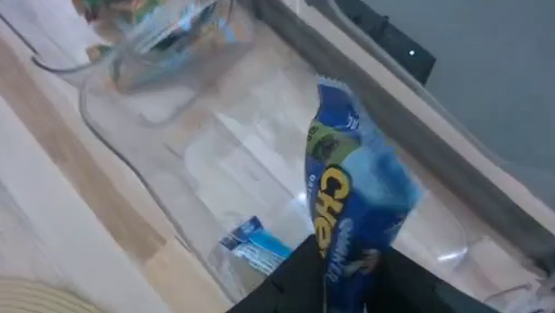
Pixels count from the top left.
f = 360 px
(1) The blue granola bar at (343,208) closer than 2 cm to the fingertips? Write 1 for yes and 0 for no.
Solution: 0
